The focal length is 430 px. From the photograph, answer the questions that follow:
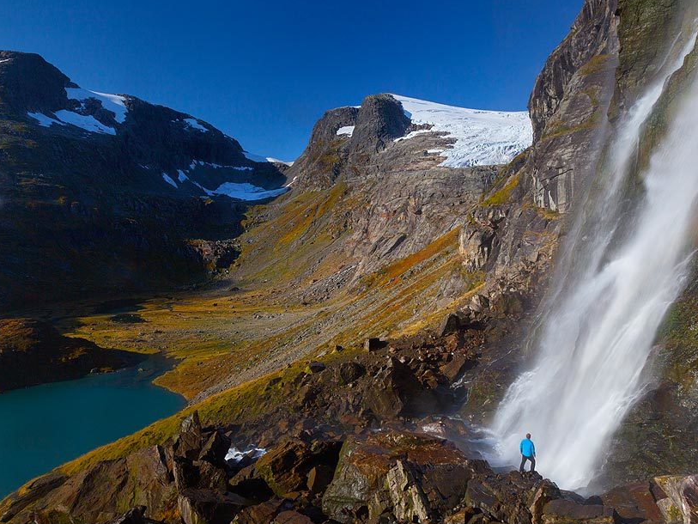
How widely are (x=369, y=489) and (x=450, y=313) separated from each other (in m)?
27.6

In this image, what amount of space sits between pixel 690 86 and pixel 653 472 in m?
26.3

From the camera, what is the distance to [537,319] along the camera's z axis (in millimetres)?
41742

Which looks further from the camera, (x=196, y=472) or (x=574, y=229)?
(x=574, y=229)

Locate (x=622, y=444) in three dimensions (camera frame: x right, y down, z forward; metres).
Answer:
(14.37, 9.58, 21.00)

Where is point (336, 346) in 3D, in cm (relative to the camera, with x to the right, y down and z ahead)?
(-120, 1062, 5388)

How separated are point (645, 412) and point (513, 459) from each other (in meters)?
9.68

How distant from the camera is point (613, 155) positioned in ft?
131

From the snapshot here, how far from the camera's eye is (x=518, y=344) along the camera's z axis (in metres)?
41.2

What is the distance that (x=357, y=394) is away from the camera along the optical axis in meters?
39.9

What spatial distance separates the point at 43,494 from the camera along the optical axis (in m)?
40.9

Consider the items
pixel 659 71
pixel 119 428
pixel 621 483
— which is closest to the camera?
pixel 621 483

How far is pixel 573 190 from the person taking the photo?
51011 millimetres

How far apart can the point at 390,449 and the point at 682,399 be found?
51.7 feet

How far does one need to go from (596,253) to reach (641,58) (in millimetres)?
20065

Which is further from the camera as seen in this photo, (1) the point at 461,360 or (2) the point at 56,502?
(1) the point at 461,360

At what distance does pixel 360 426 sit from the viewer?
36288 mm

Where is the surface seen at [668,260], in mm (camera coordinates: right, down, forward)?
(19844, -72, 24647)

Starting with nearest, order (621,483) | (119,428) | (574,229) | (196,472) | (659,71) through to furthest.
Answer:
(621,483), (196,472), (659,71), (574,229), (119,428)

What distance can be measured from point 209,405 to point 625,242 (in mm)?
45061

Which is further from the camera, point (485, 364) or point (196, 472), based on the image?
point (485, 364)

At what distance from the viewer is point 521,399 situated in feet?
110

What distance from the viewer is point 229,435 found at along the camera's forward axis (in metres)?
42.5
